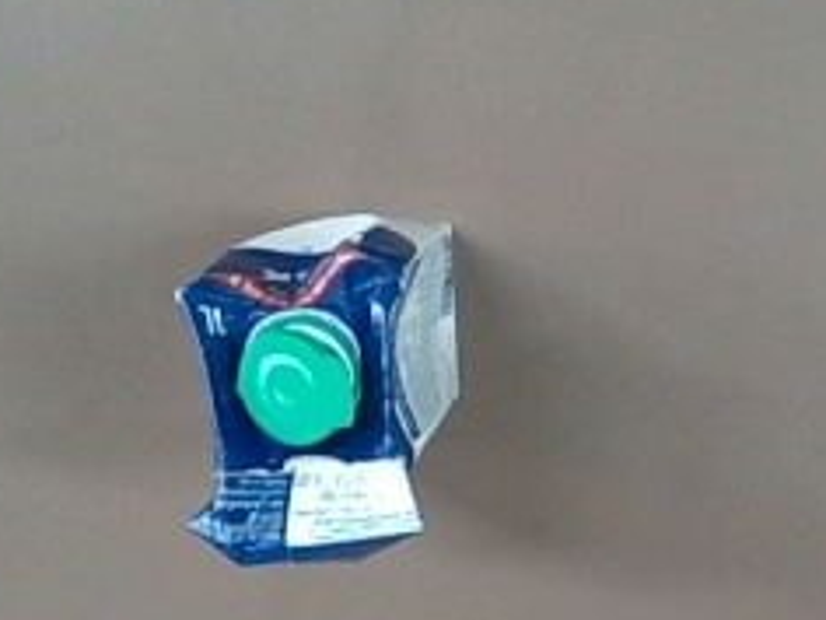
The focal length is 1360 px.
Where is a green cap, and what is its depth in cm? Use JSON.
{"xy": [302, 359], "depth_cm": 34.6}
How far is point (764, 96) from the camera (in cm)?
51.7
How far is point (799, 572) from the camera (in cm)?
56.2
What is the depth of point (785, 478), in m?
0.552
